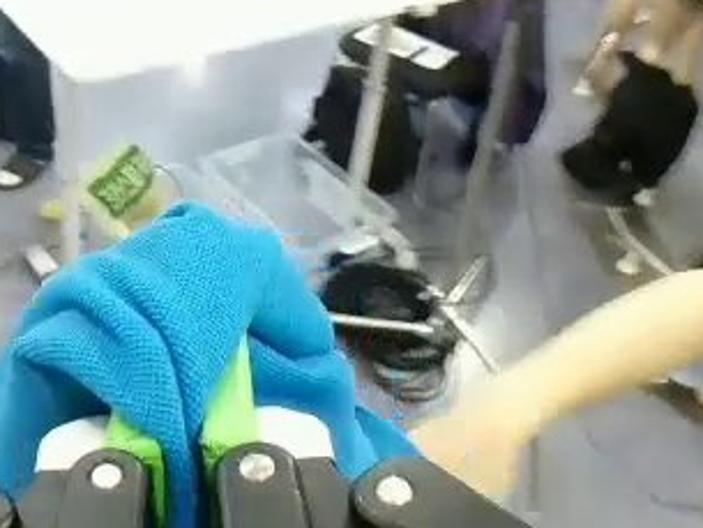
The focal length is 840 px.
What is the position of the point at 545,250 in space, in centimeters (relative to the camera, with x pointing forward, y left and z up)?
(263.8, -62.2, 3.7)

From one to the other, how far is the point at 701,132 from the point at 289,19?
94.78 inches

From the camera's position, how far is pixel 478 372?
2185mm

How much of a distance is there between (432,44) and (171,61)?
1.473 metres

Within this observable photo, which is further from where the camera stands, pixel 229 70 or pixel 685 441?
pixel 229 70

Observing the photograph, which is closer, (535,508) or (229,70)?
(535,508)

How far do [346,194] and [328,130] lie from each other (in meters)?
0.266

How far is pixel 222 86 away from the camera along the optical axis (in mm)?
3182

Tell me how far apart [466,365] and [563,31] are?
2532 mm

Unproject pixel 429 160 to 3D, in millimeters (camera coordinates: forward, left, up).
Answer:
(2791, -267, 342)

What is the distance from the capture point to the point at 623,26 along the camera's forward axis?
128.69 inches

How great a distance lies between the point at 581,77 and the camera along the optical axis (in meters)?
3.630

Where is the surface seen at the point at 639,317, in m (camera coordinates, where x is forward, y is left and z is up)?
(0.658, -0.236, -0.046)

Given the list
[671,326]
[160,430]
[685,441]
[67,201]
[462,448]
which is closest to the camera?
[160,430]

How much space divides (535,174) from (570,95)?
30.18 inches

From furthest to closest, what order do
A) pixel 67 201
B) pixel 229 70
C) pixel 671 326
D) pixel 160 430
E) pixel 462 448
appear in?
pixel 229 70
pixel 67 201
pixel 671 326
pixel 462 448
pixel 160 430

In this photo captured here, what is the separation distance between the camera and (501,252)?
8.532 ft

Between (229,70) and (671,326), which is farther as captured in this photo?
(229,70)

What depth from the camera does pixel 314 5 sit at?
5.801ft

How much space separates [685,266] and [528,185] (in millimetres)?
626

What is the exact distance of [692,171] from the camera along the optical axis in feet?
10.322

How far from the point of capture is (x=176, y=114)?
2.990 meters

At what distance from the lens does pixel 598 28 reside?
4263mm
